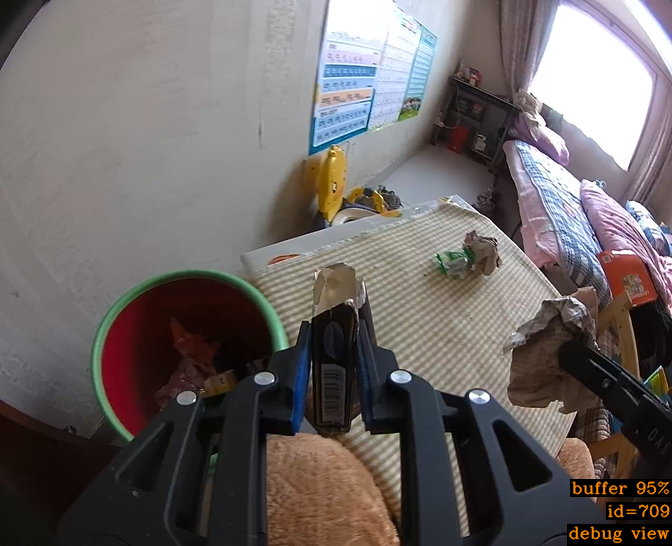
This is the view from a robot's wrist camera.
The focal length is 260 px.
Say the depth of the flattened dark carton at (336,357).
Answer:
10.5 cm
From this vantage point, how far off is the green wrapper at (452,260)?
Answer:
38.8 cm
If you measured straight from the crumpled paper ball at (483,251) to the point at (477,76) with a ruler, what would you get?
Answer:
257.7 cm
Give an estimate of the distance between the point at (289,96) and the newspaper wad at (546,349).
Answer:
64.7 cm
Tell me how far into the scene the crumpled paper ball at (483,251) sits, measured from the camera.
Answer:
38.6 cm
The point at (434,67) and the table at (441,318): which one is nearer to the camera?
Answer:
The table at (441,318)
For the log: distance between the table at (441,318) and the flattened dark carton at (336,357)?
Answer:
28.1 cm
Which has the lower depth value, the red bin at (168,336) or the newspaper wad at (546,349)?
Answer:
The newspaper wad
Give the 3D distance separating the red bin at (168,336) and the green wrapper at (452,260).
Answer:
46.4 cm
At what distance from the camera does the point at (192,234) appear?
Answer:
49.7 cm
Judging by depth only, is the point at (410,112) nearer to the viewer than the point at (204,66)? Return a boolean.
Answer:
False
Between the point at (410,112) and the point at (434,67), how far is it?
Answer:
44.7 cm
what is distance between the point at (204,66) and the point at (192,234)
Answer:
34.4 cm
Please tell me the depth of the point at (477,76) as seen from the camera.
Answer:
175.5 cm
